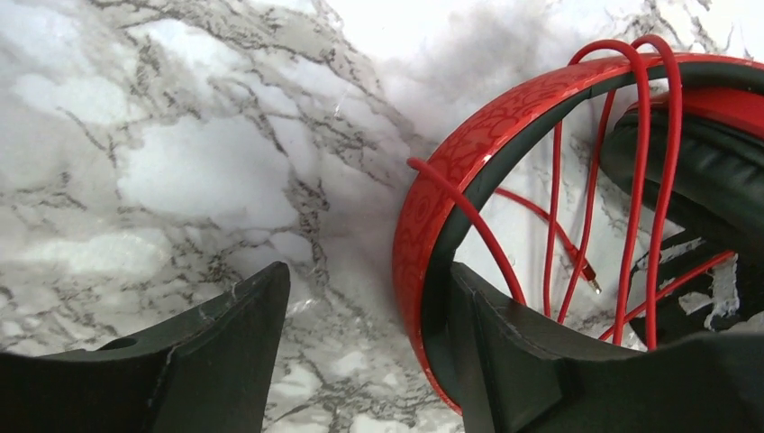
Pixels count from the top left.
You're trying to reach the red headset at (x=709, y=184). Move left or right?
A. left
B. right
B
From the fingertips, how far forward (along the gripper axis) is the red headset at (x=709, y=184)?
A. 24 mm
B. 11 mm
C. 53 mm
B
